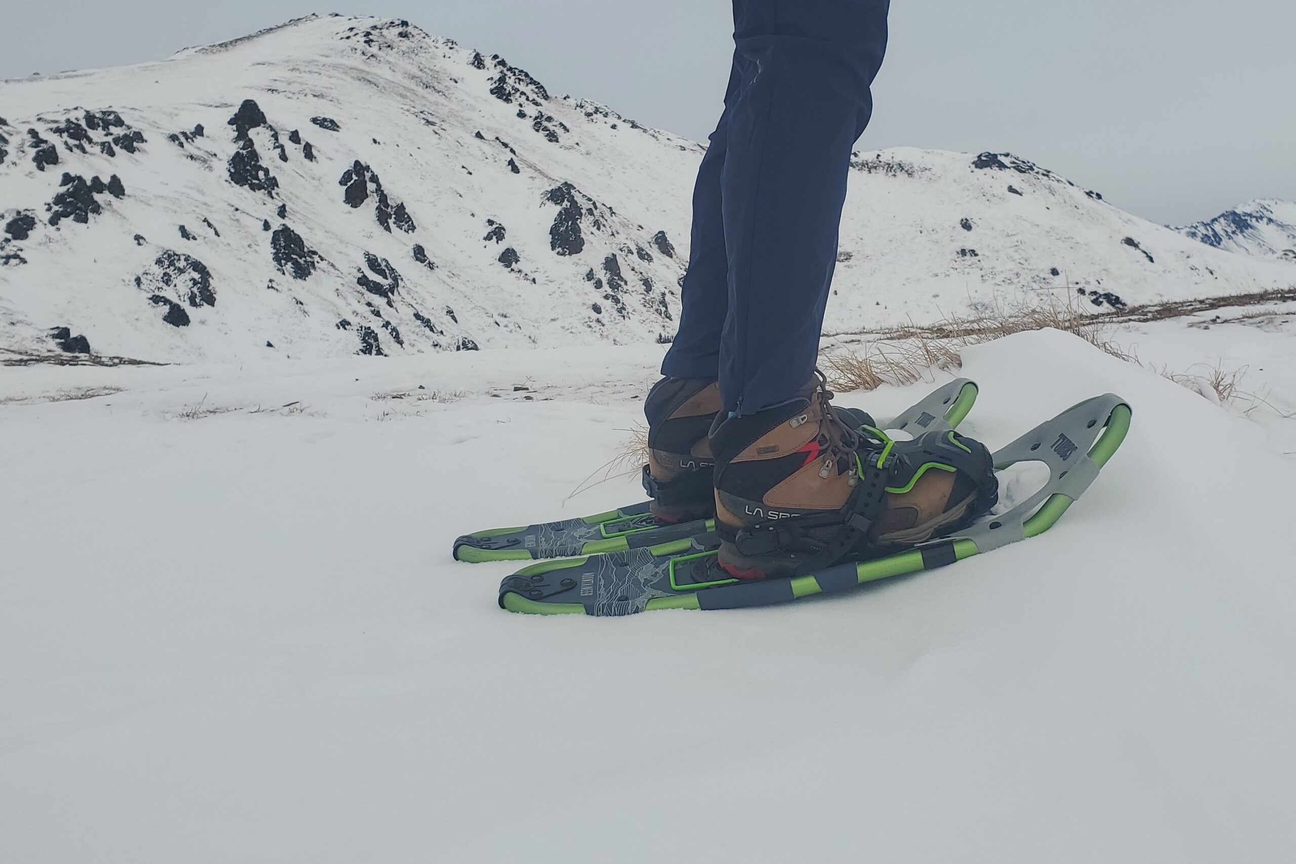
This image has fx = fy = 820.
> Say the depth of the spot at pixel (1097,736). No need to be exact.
522 millimeters
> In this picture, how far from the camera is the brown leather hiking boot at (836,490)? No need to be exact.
834 millimeters
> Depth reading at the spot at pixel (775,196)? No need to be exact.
767 millimeters
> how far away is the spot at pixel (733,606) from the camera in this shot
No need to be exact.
797 millimeters
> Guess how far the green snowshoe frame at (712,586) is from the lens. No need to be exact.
830 millimeters
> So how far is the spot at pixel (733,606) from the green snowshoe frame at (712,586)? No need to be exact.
40 millimeters
